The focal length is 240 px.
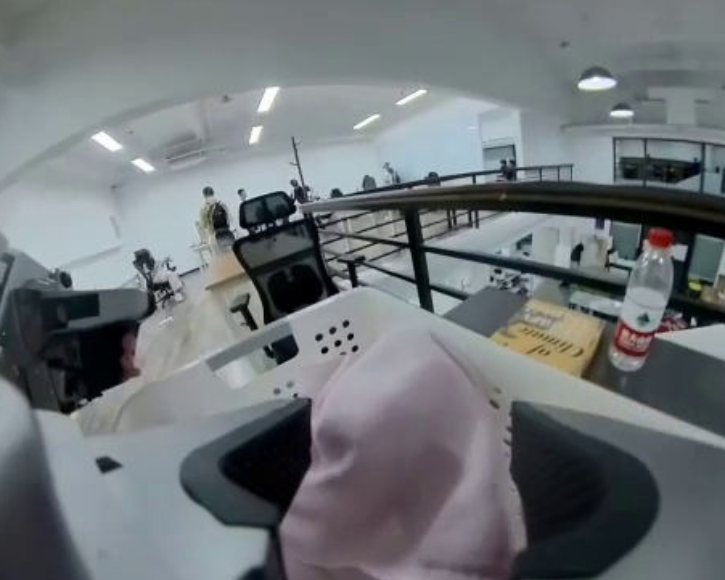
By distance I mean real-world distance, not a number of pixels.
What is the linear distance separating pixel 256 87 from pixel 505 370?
257.8cm

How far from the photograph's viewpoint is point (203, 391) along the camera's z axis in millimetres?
198

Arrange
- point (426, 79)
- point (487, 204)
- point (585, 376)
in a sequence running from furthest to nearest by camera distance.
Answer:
point (426, 79) > point (487, 204) > point (585, 376)

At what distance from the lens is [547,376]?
0.10 meters

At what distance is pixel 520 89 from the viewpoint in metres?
2.80

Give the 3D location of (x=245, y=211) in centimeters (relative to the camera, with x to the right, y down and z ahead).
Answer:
(-71.3, -46.2, 139.5)

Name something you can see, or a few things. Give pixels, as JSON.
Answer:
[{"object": "pink laundry", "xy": [407, 477]}]

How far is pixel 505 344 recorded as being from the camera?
357 millimetres

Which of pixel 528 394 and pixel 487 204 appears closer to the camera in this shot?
pixel 528 394

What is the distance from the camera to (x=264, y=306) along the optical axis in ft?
4.71

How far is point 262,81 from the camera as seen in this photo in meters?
1.67

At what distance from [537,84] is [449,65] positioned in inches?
94.82

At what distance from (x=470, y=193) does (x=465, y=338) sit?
2.066 ft

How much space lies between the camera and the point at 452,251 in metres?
0.82

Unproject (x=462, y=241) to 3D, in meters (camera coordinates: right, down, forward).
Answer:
(1.389, -0.684, 3.183)

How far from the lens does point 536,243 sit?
6.18 meters

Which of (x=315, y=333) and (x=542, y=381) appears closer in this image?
(x=542, y=381)

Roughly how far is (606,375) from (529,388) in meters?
0.32
